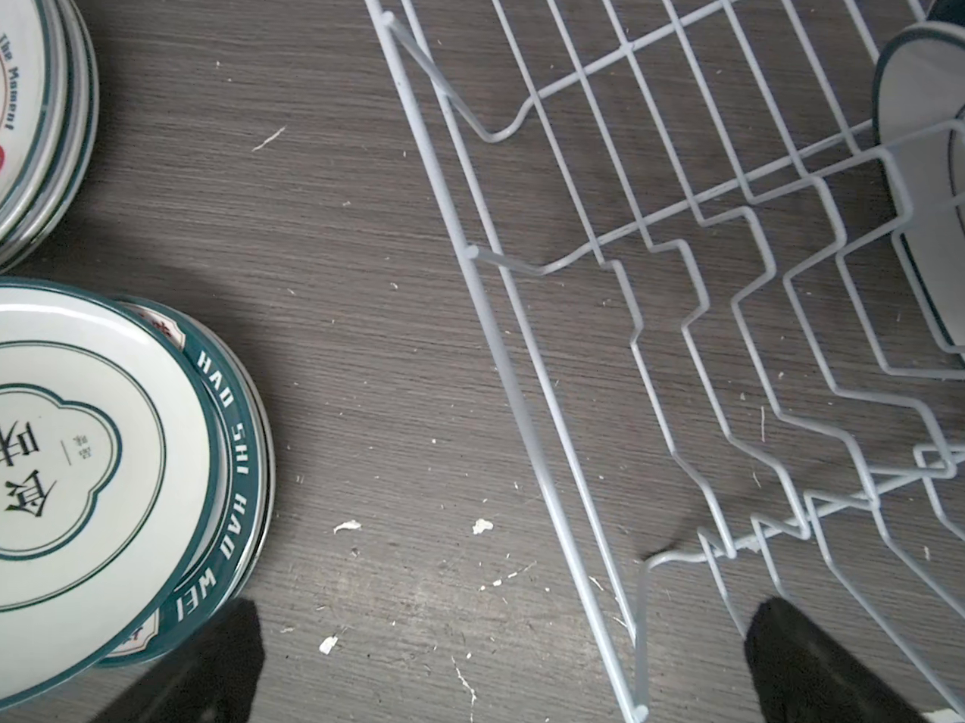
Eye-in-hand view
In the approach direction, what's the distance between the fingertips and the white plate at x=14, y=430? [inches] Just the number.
6.0

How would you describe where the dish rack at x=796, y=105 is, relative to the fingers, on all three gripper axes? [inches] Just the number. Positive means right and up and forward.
+5.6, +2.7, +8.6

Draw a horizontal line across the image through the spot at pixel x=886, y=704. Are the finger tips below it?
no

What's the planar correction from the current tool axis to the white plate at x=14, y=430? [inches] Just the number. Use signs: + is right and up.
-10.4, -2.9

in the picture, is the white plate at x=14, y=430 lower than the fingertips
no

